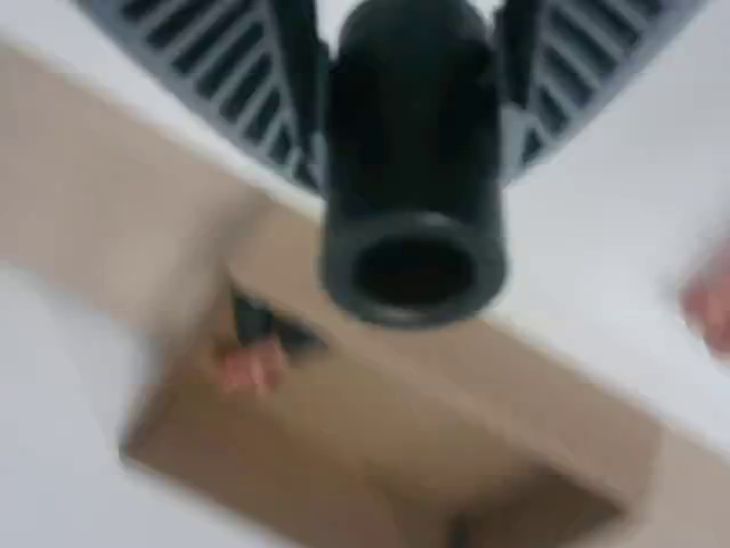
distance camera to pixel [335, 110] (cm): 12.4
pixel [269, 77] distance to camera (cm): 10.4
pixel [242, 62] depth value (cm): 9.8
